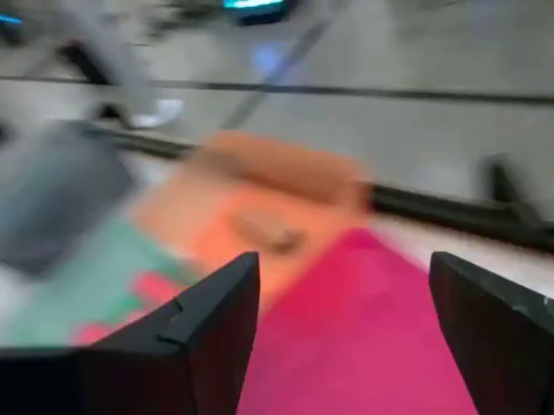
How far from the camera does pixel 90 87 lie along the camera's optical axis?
3.389m

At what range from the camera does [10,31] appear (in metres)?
4.289

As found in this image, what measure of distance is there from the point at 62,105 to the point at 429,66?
2.961 m

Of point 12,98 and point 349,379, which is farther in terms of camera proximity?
point 12,98

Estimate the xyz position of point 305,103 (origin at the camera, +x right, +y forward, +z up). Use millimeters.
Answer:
(164, 2136, 593)

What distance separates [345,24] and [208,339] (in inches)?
112.57

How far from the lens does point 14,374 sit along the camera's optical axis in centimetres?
3.8

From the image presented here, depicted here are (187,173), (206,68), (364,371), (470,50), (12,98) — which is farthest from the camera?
(12,98)

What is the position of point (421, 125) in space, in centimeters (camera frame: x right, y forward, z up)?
(65.9, 166.4, 37.5)

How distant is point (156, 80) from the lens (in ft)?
10.411

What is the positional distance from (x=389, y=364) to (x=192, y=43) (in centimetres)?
361.5

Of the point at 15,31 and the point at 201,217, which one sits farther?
the point at 15,31

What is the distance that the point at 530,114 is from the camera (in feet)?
4.803

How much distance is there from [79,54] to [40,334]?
347.0 centimetres

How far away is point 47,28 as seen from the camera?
434.8 cm

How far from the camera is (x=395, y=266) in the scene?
247 mm

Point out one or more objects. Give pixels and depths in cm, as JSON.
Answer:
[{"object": "teal bin", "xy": [112, 287], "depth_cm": 40.4}, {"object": "orange bin", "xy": [274, 202], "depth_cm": 38.9}]

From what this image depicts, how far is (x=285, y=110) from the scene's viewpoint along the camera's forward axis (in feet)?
7.119
